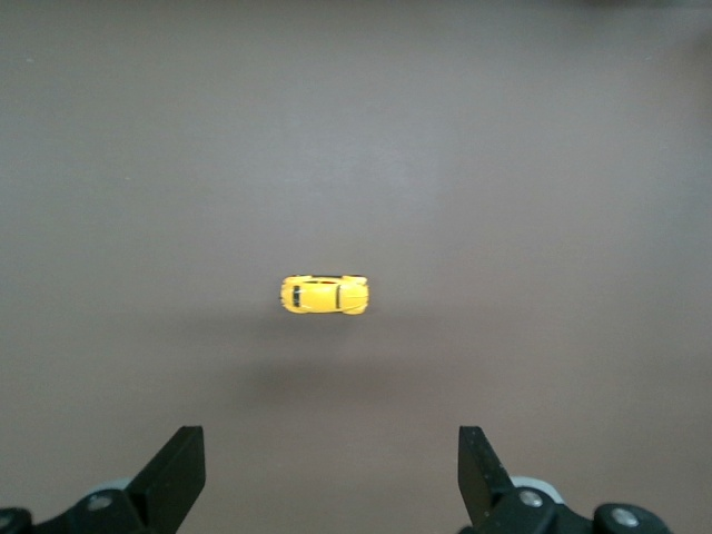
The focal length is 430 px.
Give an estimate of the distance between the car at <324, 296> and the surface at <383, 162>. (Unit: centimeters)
Roughly 18.1 cm.
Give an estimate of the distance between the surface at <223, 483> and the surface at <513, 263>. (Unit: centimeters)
Roughly 47.7 cm.
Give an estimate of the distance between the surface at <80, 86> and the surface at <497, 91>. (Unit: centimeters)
Roughly 50.5 cm.
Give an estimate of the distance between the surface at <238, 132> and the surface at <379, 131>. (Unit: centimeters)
Roughly 17.3 cm.
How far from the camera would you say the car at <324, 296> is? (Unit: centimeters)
51.7 cm, roughly.
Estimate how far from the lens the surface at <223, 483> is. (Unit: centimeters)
It's roughly 56.3 cm from the lens.
